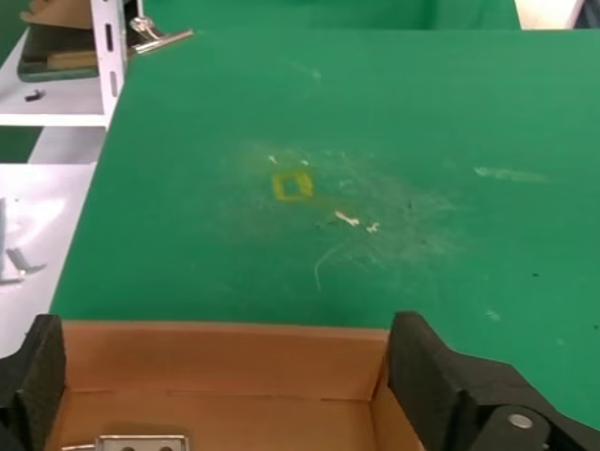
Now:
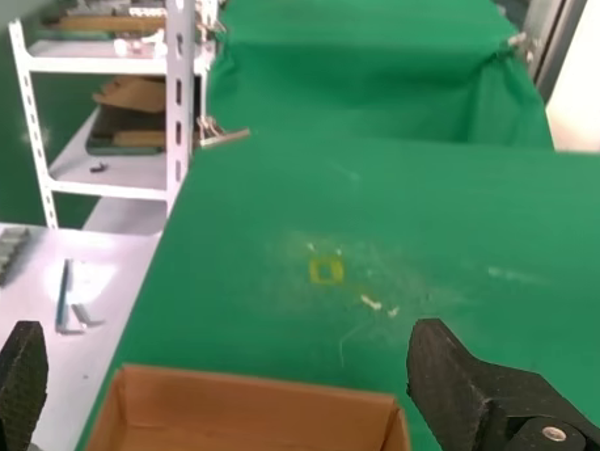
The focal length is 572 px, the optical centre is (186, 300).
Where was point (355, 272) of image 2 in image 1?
[325, 184]
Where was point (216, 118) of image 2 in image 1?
[154, 20]
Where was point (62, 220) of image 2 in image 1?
[1, 156]
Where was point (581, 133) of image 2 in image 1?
[543, 14]
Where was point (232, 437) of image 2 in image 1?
[197, 394]
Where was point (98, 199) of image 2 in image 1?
[40, 131]
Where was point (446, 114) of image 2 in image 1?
[406, 5]
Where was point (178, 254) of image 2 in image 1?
[119, 180]
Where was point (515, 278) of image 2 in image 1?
[505, 177]
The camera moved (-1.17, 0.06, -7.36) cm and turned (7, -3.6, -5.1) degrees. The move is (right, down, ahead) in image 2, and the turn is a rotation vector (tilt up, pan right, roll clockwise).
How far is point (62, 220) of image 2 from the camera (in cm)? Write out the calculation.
Match in image 1: (1, 156)
Lens distortion: small
Without the rotation = (1, 156) rotated by (-7, 3.6, 5.1) degrees = (54, 217)
Disparity in x = 54 - 62 = -8 px, too small to triangulate
Depth by eye ≈ 200.9 cm
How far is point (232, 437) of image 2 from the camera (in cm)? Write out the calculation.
Match in image 1: (197, 394)
Lens distortion: small
Without the rotation = (197, 394) rotated by (-7, 3.6, 5.1) degrees = (222, 470)
Disparity in y = 470 - 437 = 33 px
Pixels from centre = 470 - 300 = 170 px
Depth = (focal length · move down - pixels from centre · move ahead) / disparity = (572 · 0.06 - 170 · (-7.36)) / 33 = (34.32 - (-1251.2)) / 33 = 1285.52 / 33 = 39.0 cm
